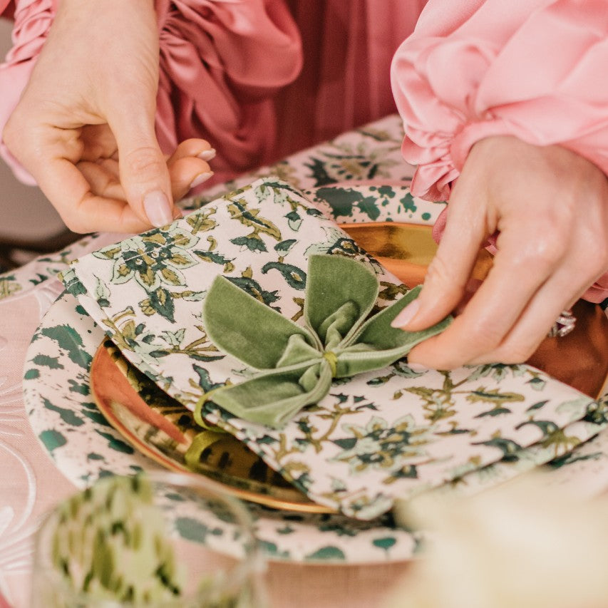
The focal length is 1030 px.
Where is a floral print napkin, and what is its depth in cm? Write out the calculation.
Location: (358, 408)
Opposite edges: (102, 250), (547, 460)
Span in the image = √((547 - 102)² + (460 - 250)²) = 492 px
Physical span ≈ 22.8 cm
Distance = focal length · physical span / span in the image = 1030 · 22.8 / 492 = 47.7 cm
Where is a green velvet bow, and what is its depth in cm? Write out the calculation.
Location: (306, 345)
Opposite edges: (202, 398), (450, 319)
Span in the image = √((450 - 202)² + (398 - 319)²) = 260 px
Physical span ≈ 12.3 cm
Distance = focal length · physical span / span in the image = 1030 · 12.3 / 260 = 48.7 cm
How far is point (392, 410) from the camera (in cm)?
45.6
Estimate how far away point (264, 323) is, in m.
0.488
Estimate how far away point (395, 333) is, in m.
0.486
